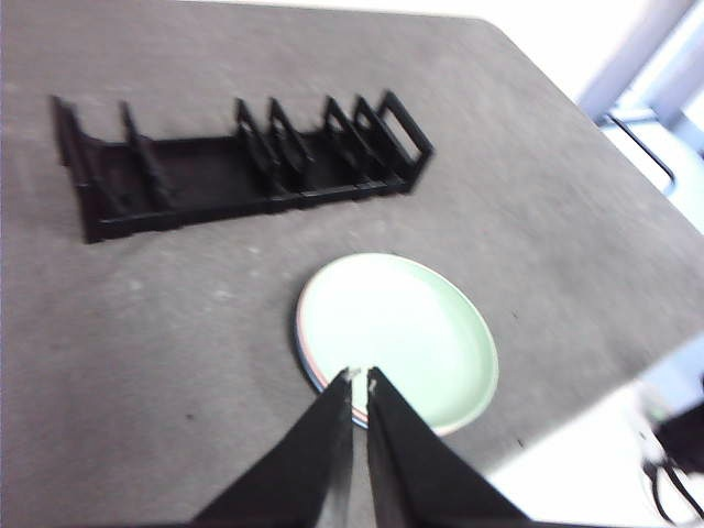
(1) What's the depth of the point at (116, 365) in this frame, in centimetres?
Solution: The camera is 42 cm from the point at (116, 365).
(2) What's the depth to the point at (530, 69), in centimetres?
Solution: Maybe 108 cm.
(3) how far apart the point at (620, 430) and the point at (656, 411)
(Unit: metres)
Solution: Somewhere around 0.07 m.
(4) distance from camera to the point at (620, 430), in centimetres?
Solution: The depth is 57 cm.
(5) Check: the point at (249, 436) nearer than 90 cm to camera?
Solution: Yes.
